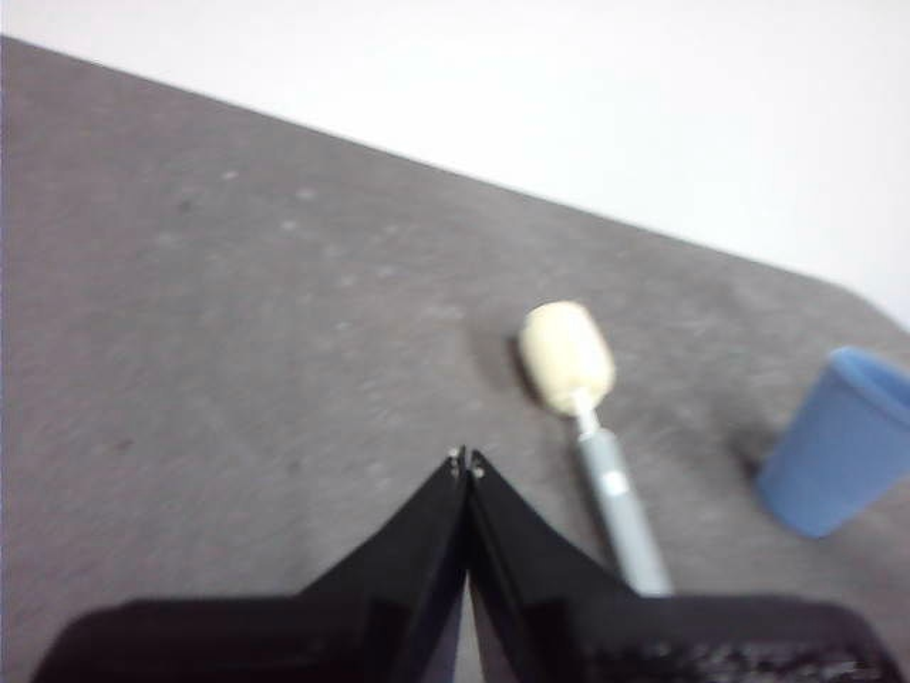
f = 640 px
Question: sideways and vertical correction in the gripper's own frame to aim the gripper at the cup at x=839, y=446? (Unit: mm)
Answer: You'd move 227 mm to the right and 125 mm down.

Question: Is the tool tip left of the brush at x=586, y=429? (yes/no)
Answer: Yes

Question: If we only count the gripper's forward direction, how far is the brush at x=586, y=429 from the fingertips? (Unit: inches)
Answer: Around 9.6 in to go.

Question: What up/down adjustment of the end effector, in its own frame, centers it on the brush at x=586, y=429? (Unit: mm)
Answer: Shift 120 mm down.

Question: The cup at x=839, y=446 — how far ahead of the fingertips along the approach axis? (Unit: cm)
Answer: Roughly 23.3 cm ahead of the tips.

